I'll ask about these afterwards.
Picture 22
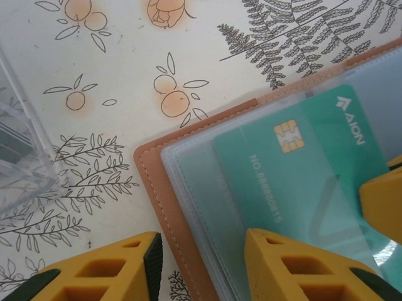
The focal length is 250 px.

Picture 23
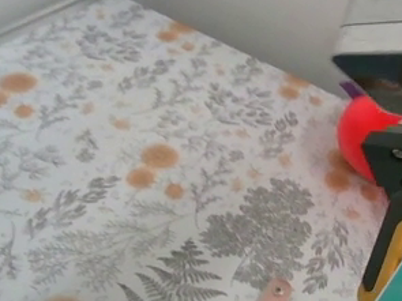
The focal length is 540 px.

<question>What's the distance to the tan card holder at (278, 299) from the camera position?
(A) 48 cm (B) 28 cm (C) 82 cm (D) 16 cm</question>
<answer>A</answer>
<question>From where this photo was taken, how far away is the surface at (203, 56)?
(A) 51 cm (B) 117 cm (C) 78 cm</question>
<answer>C</answer>
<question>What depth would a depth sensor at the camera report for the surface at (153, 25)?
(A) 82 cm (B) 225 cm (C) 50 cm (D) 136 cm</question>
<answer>A</answer>
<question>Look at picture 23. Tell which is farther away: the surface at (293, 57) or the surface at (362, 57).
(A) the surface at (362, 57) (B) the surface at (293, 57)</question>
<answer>B</answer>
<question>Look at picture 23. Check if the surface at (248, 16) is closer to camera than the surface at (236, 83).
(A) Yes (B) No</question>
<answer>B</answer>
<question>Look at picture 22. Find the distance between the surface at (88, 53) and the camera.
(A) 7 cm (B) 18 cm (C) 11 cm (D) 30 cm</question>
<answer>C</answer>
